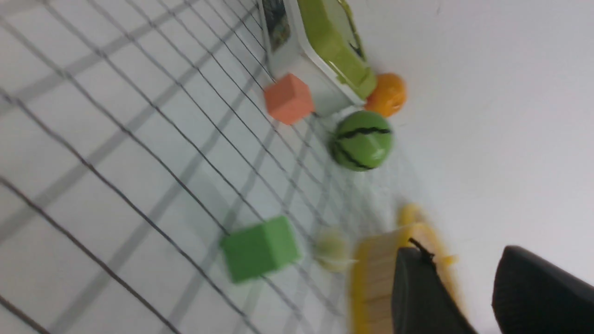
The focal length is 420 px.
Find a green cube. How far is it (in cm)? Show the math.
Pixel: (261, 249)
Edge pixels: (226, 261), (293, 237)
Size in the image = √((293 - 226)² + (261 - 237)²) = 71 px
Real size ≈ 4.7 cm
Distance from the camera = focal length · real size / size in the image = 420 · 4.7 / 71 = 27.8 cm
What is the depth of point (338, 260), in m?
0.393
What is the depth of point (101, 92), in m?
0.280
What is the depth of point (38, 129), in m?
0.227
